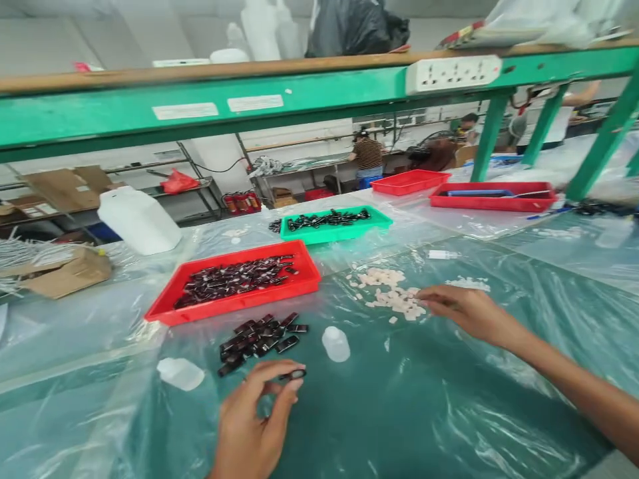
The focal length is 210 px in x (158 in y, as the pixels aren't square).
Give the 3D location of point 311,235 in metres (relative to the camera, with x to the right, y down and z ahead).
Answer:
(-0.028, -0.017, 0.712)

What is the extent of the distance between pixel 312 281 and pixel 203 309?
0.831 feet

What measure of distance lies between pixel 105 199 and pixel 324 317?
82.6 centimetres

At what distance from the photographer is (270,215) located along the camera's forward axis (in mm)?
1044

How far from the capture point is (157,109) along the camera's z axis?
26.0 centimetres

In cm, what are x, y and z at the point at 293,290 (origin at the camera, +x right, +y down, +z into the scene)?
(-6.0, 15.6, 48.0)

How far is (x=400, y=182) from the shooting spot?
3.712ft

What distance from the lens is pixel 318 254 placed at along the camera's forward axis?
0.64 m

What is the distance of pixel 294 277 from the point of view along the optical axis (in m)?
0.55

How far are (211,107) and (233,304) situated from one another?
1.550 feet

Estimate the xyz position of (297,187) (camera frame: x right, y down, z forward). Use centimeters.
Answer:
(-41.2, -128.5, 382.6)

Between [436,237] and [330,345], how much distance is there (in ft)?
1.70

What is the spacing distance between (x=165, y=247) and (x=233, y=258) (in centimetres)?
39.2

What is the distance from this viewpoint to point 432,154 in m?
1.46

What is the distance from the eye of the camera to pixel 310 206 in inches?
43.28

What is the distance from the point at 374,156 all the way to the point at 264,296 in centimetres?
271.7

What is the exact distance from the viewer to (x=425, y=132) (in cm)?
311.5

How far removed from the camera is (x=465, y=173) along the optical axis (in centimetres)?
113.1
